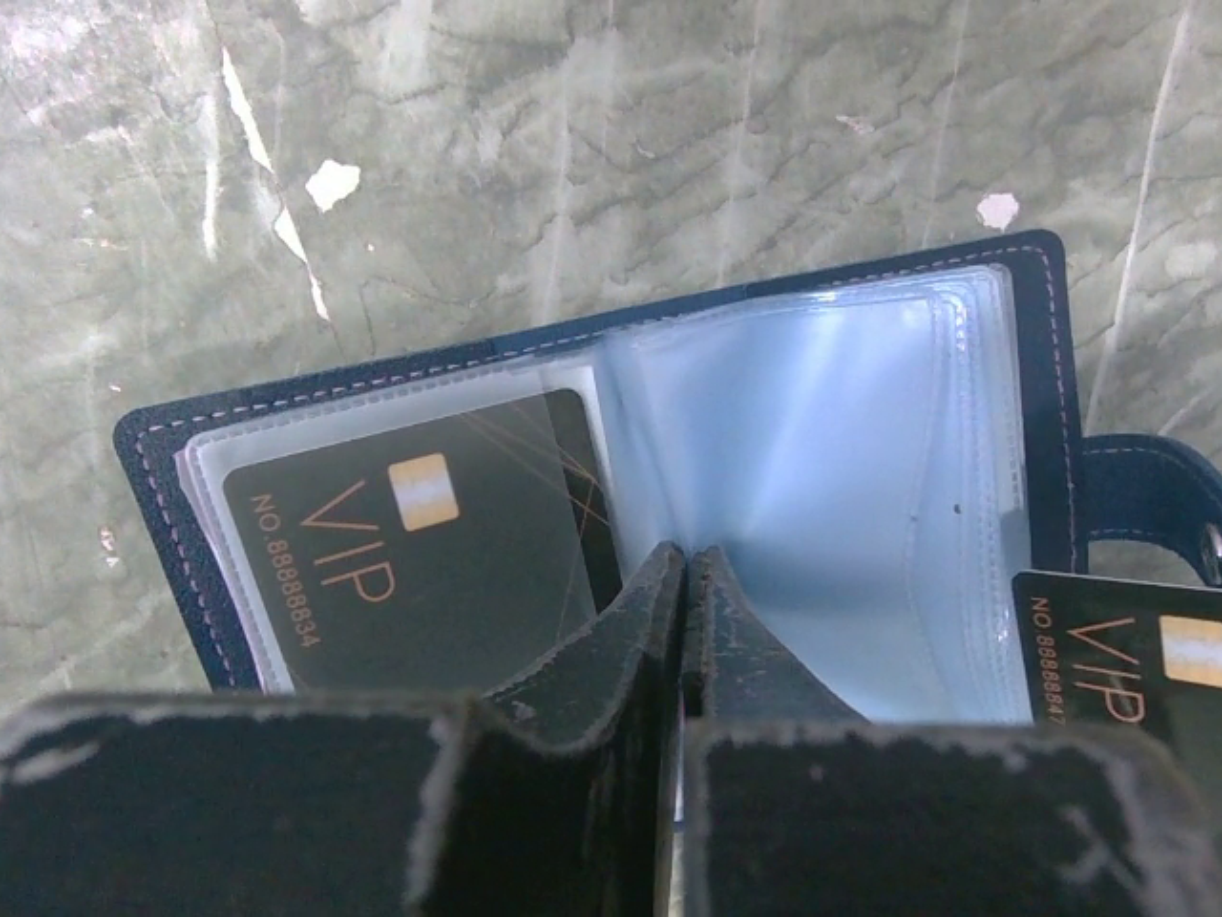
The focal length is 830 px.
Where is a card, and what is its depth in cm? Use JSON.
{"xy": [426, 539], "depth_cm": 13.1}
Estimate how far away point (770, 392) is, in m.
0.136
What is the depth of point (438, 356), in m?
0.139
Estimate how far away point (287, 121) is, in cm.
12.8
